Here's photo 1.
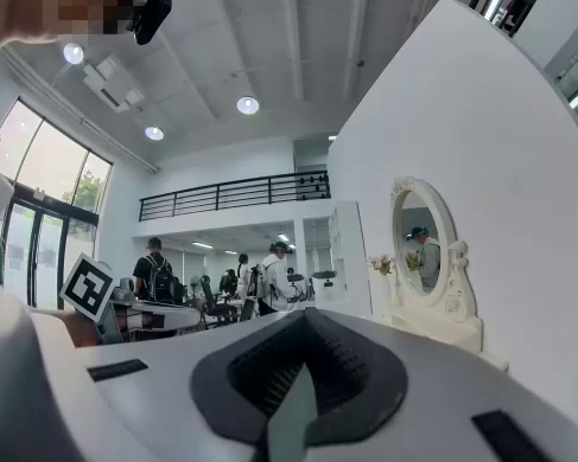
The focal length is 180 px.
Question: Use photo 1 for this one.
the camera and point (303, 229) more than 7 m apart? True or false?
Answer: false

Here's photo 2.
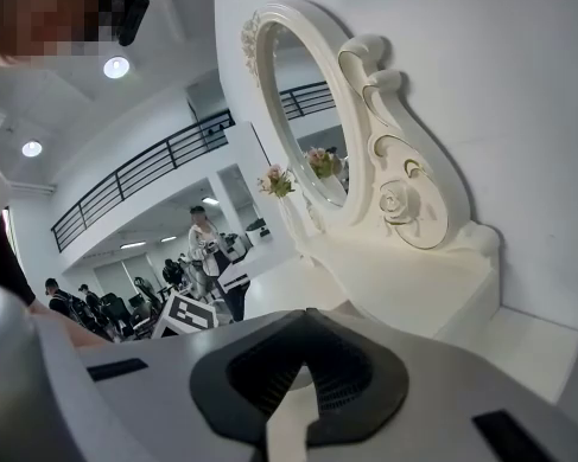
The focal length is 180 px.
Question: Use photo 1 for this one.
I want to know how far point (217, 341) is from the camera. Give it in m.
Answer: approx. 0.07 m

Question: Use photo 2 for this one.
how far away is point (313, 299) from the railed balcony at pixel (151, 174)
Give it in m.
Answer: approx. 4.36 m

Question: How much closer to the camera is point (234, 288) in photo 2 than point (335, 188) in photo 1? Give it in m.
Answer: 1.93 m

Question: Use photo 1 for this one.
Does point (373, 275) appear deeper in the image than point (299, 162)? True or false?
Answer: false

